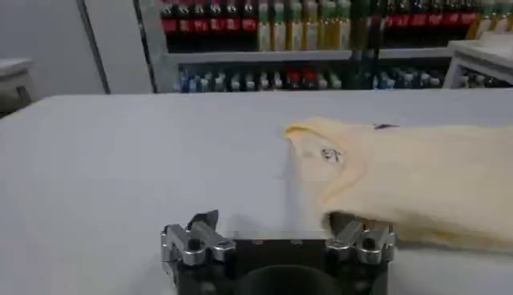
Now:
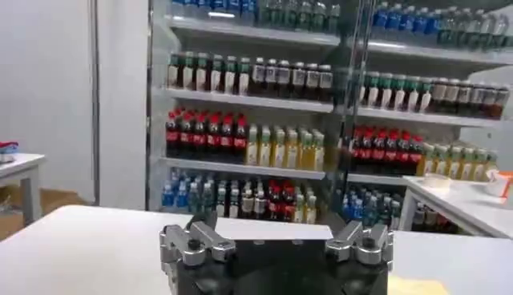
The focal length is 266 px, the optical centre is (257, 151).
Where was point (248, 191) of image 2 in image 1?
[265, 83]
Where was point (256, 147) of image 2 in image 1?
[269, 27]
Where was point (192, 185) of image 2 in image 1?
[203, 82]
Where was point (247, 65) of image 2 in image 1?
out of view
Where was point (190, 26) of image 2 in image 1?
out of view
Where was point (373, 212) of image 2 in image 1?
hidden
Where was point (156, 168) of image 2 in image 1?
[161, 67]
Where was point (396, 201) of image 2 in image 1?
[435, 78]
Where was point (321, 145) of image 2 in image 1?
[347, 16]
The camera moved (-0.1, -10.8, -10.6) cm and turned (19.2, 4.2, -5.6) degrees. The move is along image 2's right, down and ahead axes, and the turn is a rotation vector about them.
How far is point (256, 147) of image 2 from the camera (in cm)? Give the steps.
In image 1: (269, 27)
Lens distortion: small
Corrected for the turn = (269, 27) rotated by (-19.2, -4.2, 5.6) degrees = (256, 125)
Parallax in y = 125 - 147 = -22 px
Pixels from centre = 125 - 151 = -26 px
Depth = (focal length * move down - pixels from centre * move ahead) / parallax = (266 * (-10.8) - (-26) * (-10.6)) / (-22) = (-2872.8 - 275.6) / (-22) = -3148.4 / (-22) = 143.1 cm
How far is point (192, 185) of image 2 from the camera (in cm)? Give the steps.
In image 1: (203, 82)
Lens distortion: small
Corrected for the turn = (203, 82) rotated by (-19.2, -4.2, 5.6) degrees = (187, 166)
Parallax in y = 166 - 185 = -19 px
Pixels from centre = 166 - 151 = 15 px
Depth = (focal length * move down - pixels from centre * move ahead) / parallax = (266 * (-10.8) - 15 * (-10.6)) / (-19) = (-2872.8 - (-159)) / (-19) = -2713.8 / (-19) = 142.8 cm
